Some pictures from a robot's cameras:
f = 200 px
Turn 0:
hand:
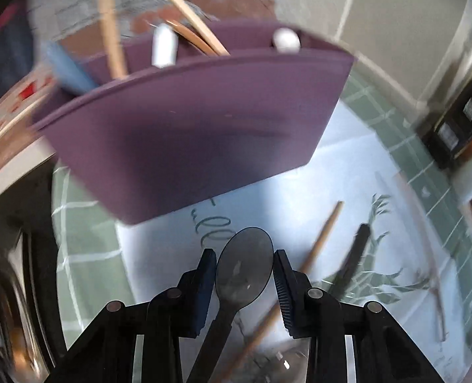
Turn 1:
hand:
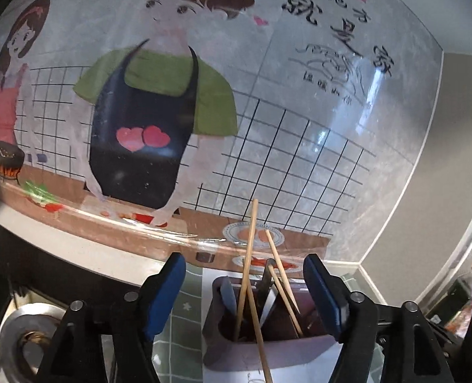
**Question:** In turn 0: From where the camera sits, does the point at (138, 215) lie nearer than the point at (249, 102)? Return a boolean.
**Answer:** False

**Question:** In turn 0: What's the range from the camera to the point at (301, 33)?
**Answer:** It's about 12.1 cm away.

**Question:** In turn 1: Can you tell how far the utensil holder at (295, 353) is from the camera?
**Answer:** It's 18.6 cm away.

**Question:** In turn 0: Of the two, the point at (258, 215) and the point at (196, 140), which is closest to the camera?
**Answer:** The point at (196, 140), I think.

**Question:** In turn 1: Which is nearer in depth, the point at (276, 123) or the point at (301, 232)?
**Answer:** Closer: the point at (276, 123)

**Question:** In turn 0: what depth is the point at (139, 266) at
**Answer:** Close to 12.8 cm.

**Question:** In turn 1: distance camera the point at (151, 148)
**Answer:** It's roughly 27.7 cm from the lens.

